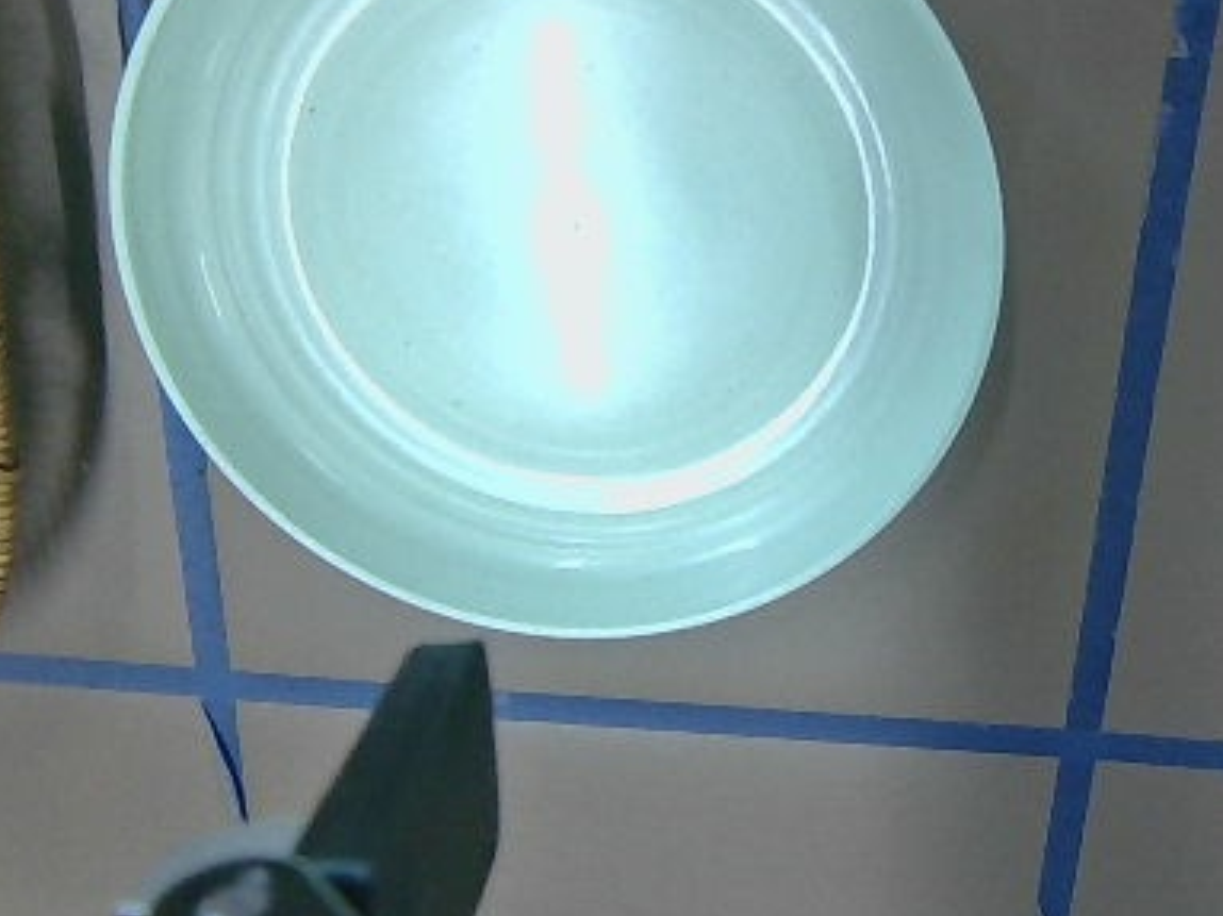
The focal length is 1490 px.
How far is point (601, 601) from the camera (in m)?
0.368
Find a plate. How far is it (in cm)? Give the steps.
Position in the image: (560, 205)
Endpoints: (113, 213), (1001, 213)
Size in the image = 1001 - 113 = 888 px
Physical size ≈ 19.5 cm
Depth = focal length × physical size / size in the image = 1490 × 19.5 / 888 = 32.7 cm
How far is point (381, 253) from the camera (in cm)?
35.1
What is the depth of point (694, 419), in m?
0.364
